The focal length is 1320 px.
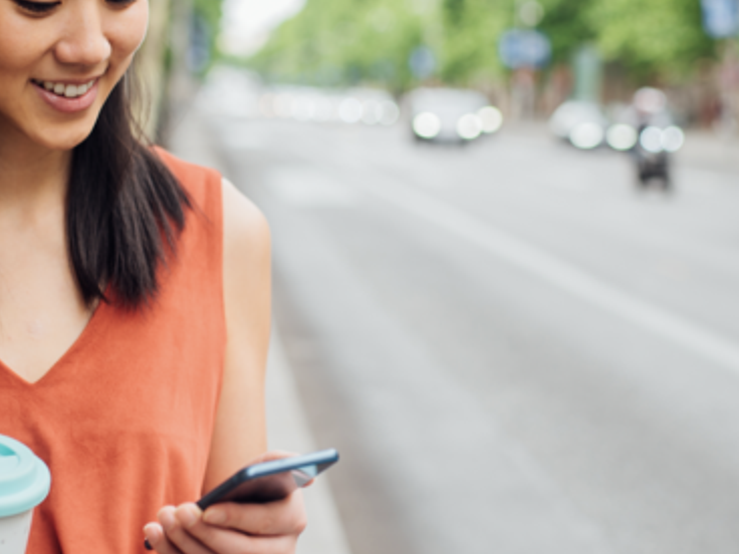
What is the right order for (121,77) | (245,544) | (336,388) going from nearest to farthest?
(245,544)
(121,77)
(336,388)

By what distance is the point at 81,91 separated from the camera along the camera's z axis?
1.52 meters

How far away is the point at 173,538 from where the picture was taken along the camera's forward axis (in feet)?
4.68

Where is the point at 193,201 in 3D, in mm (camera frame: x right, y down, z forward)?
(-231, -99, 1745)

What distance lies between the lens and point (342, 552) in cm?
480

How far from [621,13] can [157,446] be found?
169ft

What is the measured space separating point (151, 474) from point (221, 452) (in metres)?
0.16

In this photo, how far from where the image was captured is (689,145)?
153ft

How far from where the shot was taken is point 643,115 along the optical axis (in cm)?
2987

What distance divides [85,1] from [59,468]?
523mm

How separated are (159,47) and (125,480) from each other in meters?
22.2

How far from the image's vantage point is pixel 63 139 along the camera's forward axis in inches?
60.0

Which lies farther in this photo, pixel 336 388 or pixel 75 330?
pixel 336 388

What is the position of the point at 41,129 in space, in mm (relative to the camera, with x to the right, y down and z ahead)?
(-374, -168, 1513)

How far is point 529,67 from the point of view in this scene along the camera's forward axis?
222 feet

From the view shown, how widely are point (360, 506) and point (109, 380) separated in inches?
176

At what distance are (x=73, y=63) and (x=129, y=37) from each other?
0.08 metres

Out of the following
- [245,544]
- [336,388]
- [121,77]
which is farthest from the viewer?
[336,388]

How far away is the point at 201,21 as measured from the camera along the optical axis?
52533mm

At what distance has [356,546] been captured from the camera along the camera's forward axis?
17.7 ft

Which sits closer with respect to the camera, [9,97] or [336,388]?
[9,97]

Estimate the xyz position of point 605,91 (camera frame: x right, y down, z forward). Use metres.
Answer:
(13.34, -10.50, 74.45)
